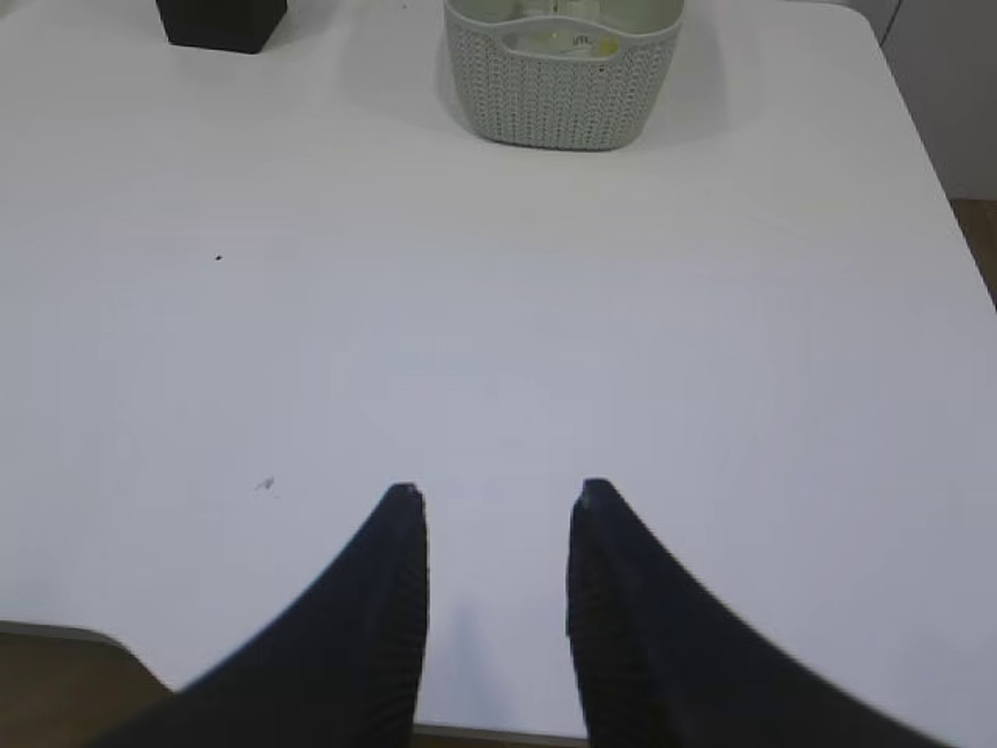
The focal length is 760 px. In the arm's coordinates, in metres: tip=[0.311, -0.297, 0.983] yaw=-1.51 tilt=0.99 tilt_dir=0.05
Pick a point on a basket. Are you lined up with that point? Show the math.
Basket: at (527, 94)
Spot straight below the gripper: (474, 701)
Gap right in the image: about 0.032 m
Gap up in the image: about 0.347 m
Image right, in the arm's axes = (cos(yaw), sin(yaw)) = (cos(-1.51), sin(-1.51)) = (0.061, -0.998)
Image up, in the arm's axes = (-sin(yaw), cos(yaw)) = (0.998, 0.061)
Move = gap right * image right + gap up * image up = 0.032 * (0.061, -0.998) + 0.347 * (0.998, 0.061) = (0.348, -0.011) m
Goal = tip + move = (0.311, -0.297) + (0.348, -0.011) = (0.659, -0.308) m
Distance to move = sqrt(0.348^2 + (-0.011)^2) = 0.348 m
Lined up (within 0.02 m)? 0.348 >= 0.02, so no
